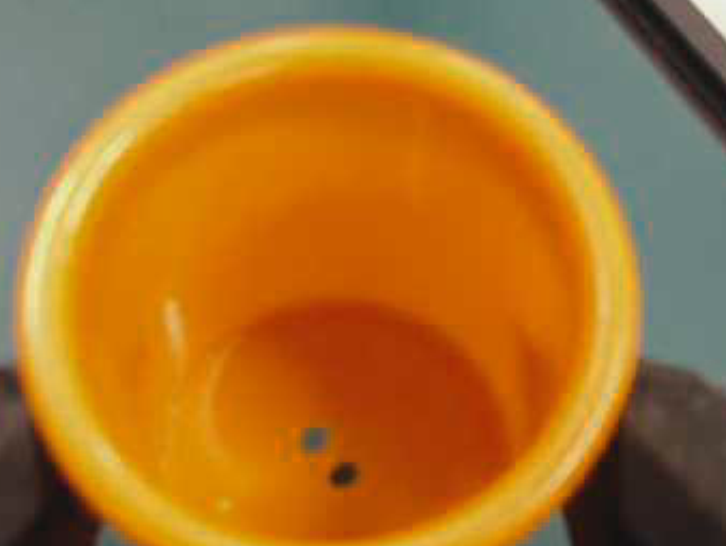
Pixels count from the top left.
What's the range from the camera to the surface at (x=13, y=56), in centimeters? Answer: 21.2
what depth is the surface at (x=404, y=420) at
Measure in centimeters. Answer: 16.4
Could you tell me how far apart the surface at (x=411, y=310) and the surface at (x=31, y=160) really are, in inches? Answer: 2.8
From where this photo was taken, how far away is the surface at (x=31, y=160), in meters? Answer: 0.203
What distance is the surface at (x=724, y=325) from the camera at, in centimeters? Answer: 18.8
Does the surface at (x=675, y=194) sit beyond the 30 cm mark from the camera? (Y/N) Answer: N
